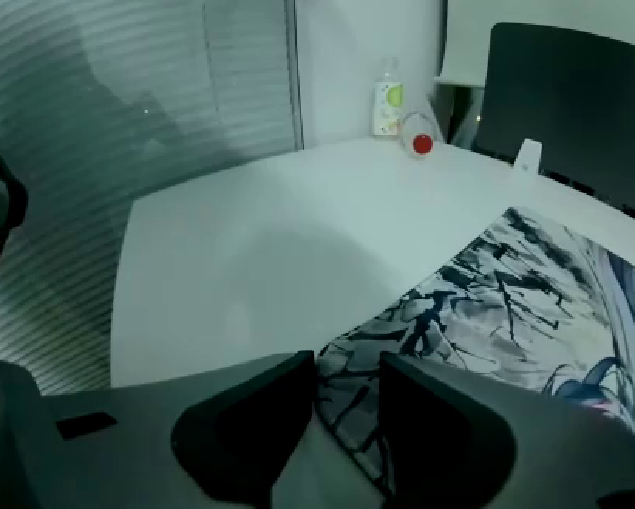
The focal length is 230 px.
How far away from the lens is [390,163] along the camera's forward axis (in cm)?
33.9

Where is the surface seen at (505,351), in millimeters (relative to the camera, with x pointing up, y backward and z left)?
(-57, -101, -102)

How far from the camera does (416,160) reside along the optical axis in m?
0.34

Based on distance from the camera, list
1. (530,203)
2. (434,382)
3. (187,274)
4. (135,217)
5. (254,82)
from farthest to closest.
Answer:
1. (254,82)
2. (135,217)
3. (530,203)
4. (187,274)
5. (434,382)

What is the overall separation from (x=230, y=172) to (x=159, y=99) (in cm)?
17.2

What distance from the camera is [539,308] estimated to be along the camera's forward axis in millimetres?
115

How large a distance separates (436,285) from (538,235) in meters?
0.14

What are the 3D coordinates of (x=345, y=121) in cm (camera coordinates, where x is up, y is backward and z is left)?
(29.2, -46.3, -5.6)

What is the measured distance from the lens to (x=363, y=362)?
11.4cm

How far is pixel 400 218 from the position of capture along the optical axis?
0.693 ft

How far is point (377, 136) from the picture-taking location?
0.46m

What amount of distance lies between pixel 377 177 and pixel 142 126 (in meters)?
0.38

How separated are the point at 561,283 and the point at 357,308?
162 mm

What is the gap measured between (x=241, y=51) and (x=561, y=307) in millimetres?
530

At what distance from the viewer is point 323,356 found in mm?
119

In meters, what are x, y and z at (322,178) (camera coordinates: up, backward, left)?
(0.102, -0.305, -0.005)

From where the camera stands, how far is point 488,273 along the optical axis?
5.74 inches

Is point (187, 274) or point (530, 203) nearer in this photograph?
point (187, 274)

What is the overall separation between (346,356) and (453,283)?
0.09 m

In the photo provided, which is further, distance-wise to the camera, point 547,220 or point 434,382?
point 547,220

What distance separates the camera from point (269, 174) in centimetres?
33.6

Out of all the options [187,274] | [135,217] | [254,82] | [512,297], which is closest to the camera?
[512,297]

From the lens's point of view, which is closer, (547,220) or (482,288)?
(482,288)
